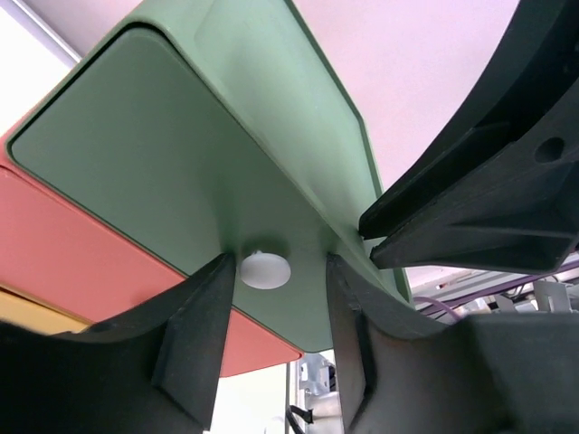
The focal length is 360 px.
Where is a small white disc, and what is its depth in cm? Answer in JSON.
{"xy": [266, 269], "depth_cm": 13.7}
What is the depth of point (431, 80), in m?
0.463
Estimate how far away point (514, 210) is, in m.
0.146
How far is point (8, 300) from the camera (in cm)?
16.0
